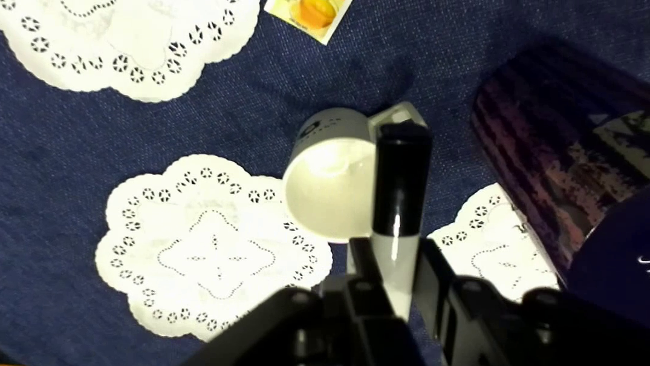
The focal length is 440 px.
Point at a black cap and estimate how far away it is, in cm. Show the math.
Location: (404, 140)
Opposite edges: (400, 235), (405, 122)
Apparent size = sqrt((405 - 400)^2 + (235 - 122)^2) = 113 px
Actual size ≈ 4.0 cm
Depth = focal length * actual size / apparent size = 440 * 4.0 / 113 = 15.6 cm
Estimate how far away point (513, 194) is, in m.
0.31
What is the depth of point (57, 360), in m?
0.61
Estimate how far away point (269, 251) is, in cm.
49.1
